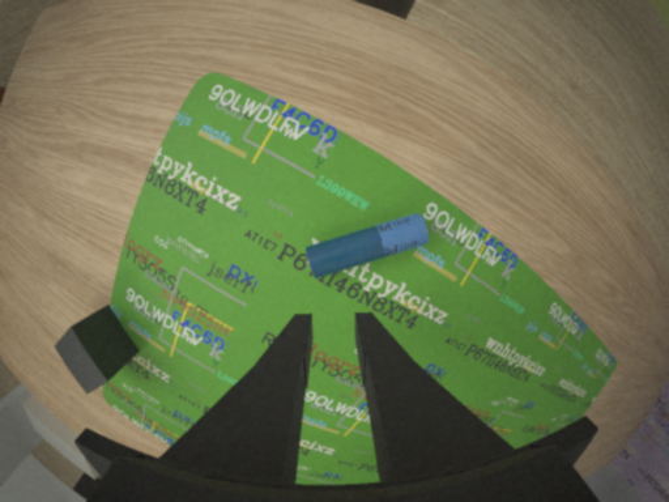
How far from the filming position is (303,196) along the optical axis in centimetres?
14.7

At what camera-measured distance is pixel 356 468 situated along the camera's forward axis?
19.3 cm

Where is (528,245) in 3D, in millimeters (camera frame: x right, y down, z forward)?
(142, -4, 161)

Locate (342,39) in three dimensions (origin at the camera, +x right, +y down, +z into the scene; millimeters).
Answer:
(5, -131, 130)

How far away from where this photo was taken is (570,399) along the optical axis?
8.00 inches

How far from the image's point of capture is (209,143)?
5.44 inches

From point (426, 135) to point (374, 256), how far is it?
0.264ft

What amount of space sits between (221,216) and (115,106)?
12.6cm

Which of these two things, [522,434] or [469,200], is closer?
[469,200]

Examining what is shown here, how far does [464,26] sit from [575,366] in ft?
3.51

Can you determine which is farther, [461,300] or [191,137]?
[461,300]

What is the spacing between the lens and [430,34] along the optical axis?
0.13 meters

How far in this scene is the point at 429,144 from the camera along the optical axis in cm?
14.5

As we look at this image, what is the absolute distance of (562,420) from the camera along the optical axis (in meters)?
0.21

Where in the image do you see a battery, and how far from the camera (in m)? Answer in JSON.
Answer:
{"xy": [366, 245], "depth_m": 0.136}

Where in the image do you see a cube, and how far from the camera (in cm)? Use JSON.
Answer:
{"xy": [96, 349], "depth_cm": 12.1}

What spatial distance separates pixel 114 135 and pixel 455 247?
0.25 metres

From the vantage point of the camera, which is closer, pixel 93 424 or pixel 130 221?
pixel 130 221

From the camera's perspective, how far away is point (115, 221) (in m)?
0.14
